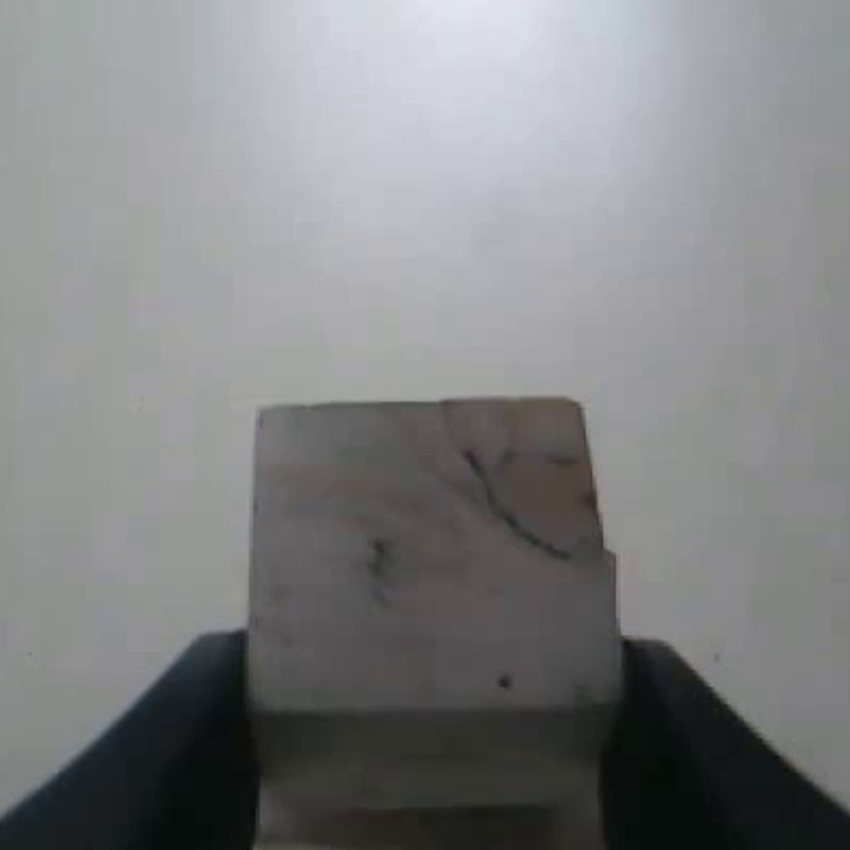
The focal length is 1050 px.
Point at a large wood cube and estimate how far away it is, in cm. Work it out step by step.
Pixel: (438, 657)
Endpoints: (429, 405), (437, 806)
Size in the image = √((437 - 429)² + (806 - 405)²) = 401 px
Real size ≈ 4.3 cm
Depth = focal length × real size / size in the image = 1050 × 4.3 / 401 = 11.3 cm
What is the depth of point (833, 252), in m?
0.450
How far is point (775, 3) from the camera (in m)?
0.543
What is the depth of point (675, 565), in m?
0.372
